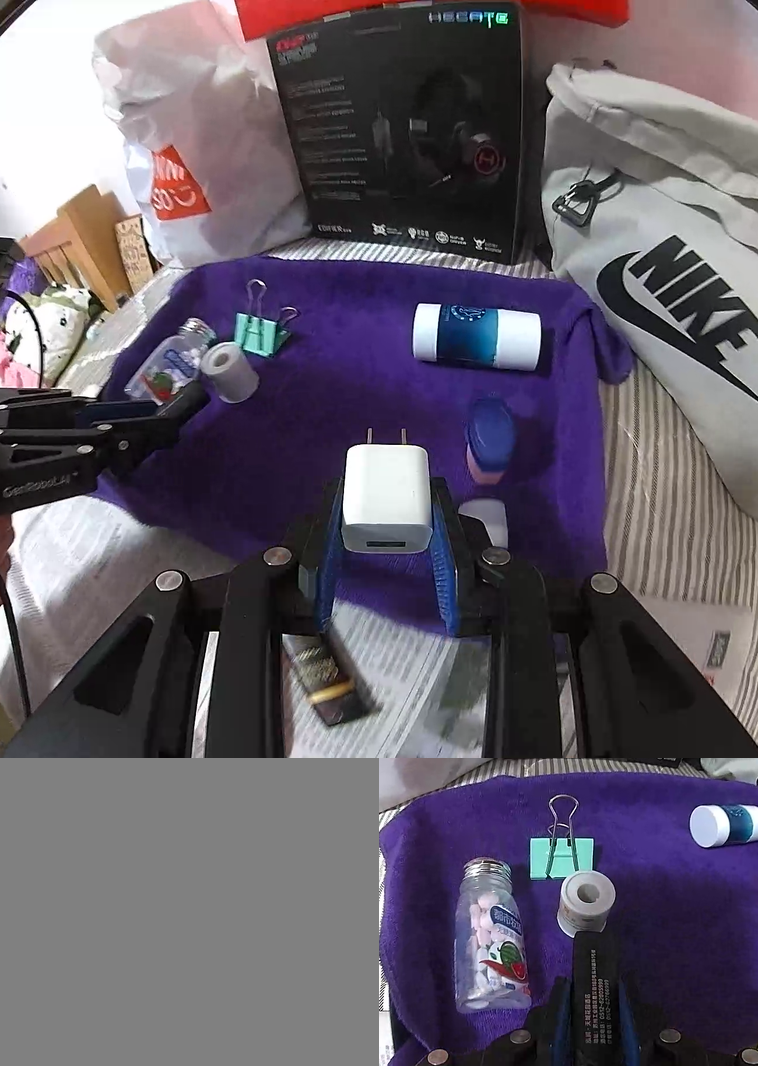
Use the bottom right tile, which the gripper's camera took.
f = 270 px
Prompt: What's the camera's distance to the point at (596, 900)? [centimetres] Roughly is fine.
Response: 14

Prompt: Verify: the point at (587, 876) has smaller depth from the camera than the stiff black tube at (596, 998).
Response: Nope.

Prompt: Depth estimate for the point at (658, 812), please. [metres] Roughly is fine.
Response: 0.21

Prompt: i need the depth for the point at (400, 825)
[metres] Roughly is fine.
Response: 0.15

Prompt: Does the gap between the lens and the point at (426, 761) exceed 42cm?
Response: Nope.

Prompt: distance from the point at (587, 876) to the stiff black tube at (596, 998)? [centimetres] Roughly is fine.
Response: 7

